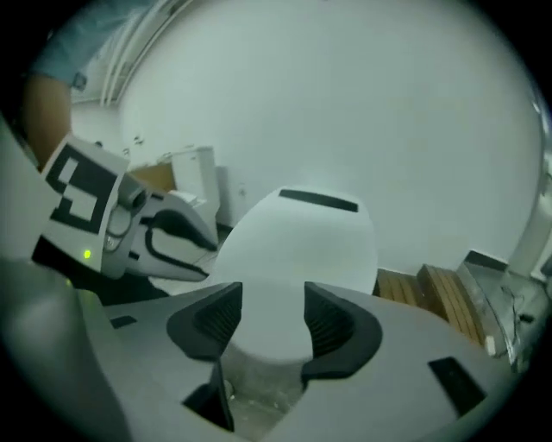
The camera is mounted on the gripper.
> In this picture, how far from the camera is point [244, 132] (millimeters)?
682 mm
> Which is nearer to us in this shot, point [375, 224] or point [164, 135]?
point [375, 224]
> Given point [210, 131] and point [329, 147], return the one closer to the camera.
point [329, 147]
> Need depth of point [333, 114] from the camera. In millimeters, please.
489 mm
> How far from point [210, 131] is point [375, 224] (millimeters)?
1197 mm
> How much distance separates the camera from point [374, 167] (millimeters)?
524 mm
